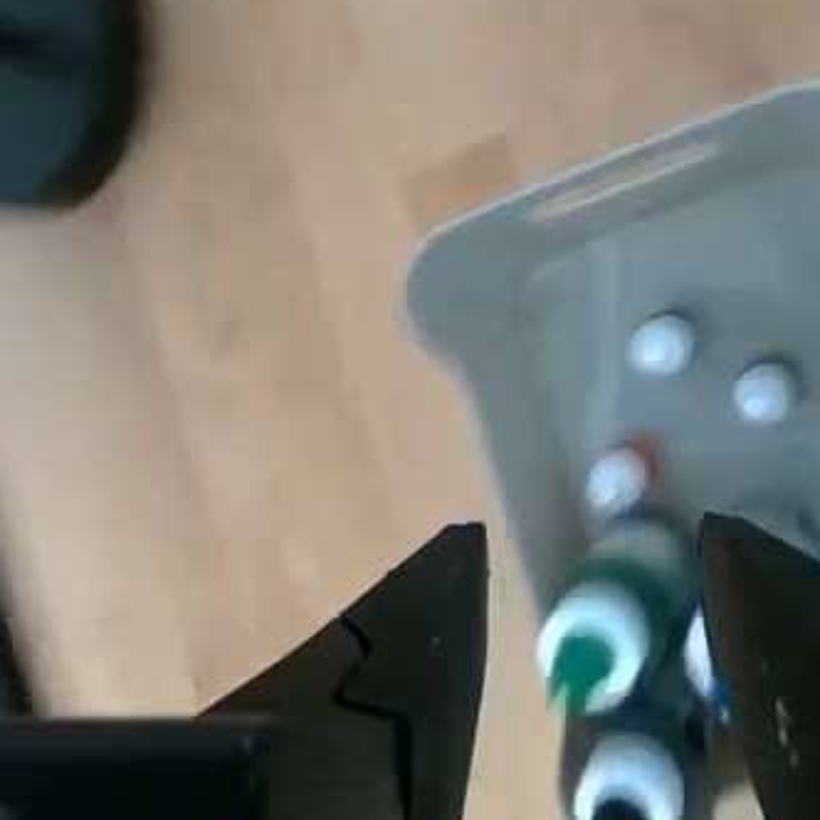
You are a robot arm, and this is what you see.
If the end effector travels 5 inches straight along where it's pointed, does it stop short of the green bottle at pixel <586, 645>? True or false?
false
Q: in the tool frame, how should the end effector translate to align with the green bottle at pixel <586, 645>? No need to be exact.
right by 0 inches / down by 3 inches
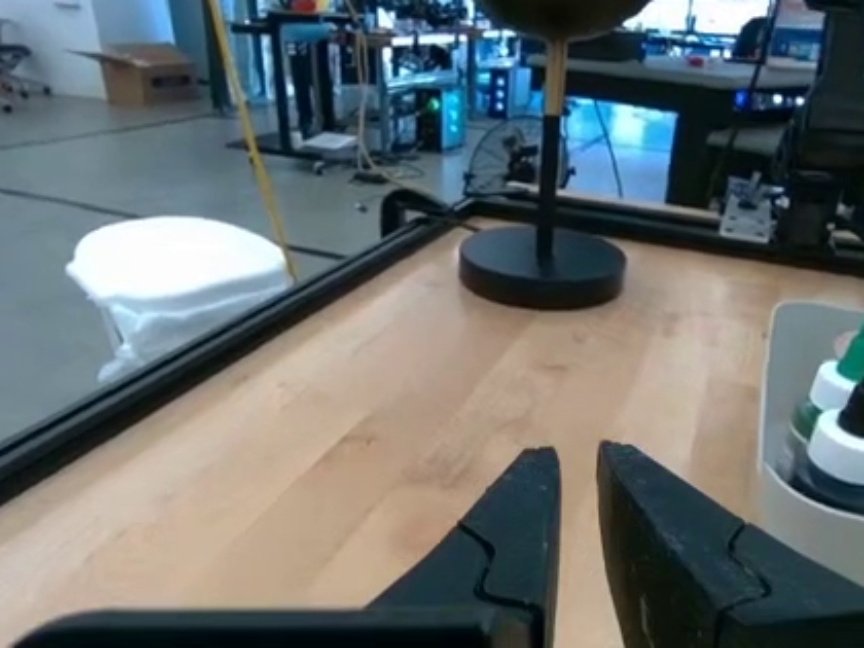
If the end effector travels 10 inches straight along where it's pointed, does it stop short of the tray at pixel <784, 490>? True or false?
false
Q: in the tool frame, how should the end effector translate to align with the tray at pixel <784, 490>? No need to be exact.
right by 3 inches / down by 3 inches
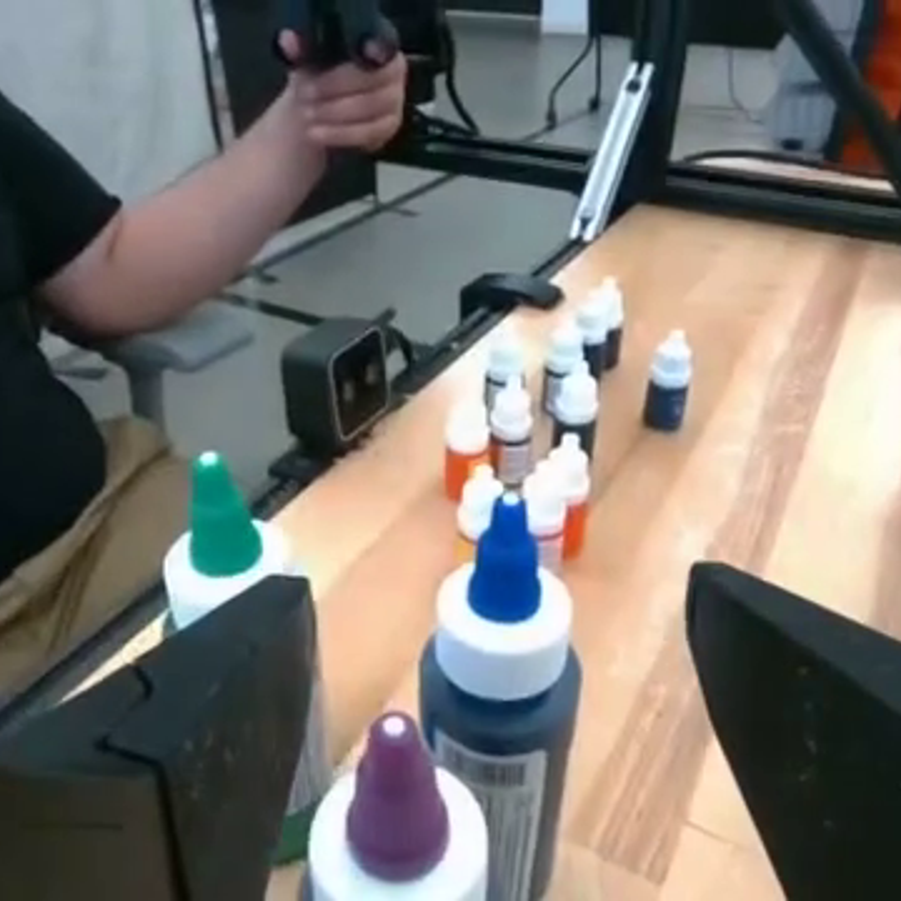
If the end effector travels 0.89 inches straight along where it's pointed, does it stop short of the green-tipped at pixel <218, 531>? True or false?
true
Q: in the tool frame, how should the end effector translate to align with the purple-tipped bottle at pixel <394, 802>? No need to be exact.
left by 1 inch / down by 1 inch
